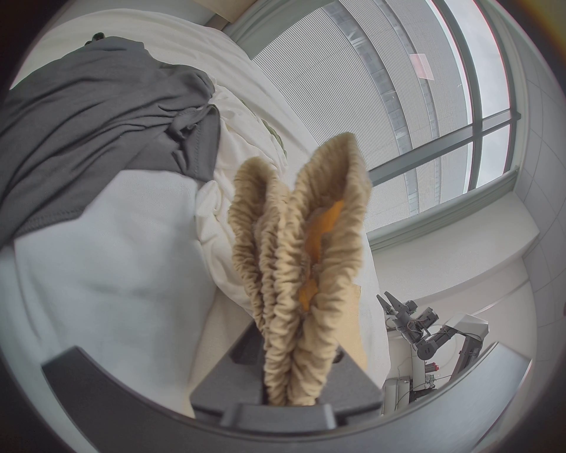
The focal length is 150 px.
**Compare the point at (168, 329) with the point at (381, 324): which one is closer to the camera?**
the point at (168, 329)

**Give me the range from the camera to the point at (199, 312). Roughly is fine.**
about 100 mm

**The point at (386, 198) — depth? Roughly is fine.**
about 1437 mm

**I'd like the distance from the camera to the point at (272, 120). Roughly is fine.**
about 367 mm

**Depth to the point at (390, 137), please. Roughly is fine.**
about 1014 mm

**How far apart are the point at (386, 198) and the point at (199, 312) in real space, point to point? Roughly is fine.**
about 1819 mm

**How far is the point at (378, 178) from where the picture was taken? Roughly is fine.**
about 1212 mm

